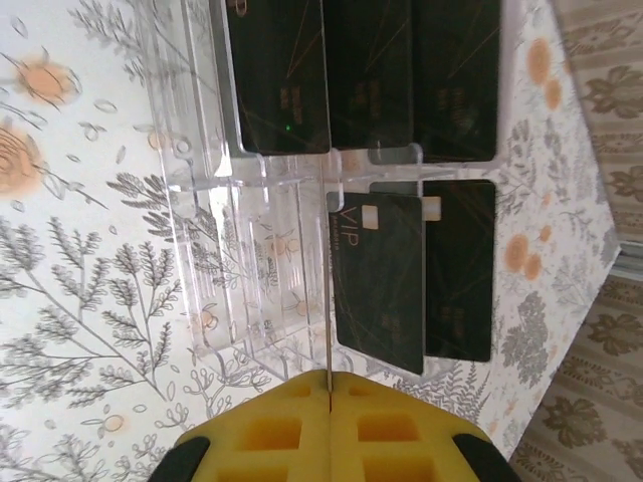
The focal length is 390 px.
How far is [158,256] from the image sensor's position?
202 millimetres

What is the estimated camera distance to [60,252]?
177 millimetres

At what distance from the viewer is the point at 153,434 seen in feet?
0.711

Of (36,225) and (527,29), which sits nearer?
(36,225)

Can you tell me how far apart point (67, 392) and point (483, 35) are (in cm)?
24.4

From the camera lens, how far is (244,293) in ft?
0.764

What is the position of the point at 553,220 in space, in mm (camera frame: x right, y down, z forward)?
(249, -22, 425)

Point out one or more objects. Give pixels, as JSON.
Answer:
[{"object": "clear plastic tiered rack", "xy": [252, 252]}]

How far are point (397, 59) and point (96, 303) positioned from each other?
0.177 m

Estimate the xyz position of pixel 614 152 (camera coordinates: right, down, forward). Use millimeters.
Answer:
(351, -107, 470)

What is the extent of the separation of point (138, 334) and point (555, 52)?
42.6 cm

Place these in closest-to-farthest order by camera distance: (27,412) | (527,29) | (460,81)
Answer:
(460,81) → (27,412) → (527,29)

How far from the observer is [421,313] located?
174 mm

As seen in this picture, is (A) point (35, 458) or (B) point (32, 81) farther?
(A) point (35, 458)

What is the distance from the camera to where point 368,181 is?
181 millimetres

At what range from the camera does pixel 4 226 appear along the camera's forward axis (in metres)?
0.164

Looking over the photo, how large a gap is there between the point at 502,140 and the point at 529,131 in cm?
25.3

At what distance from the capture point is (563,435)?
1.658ft
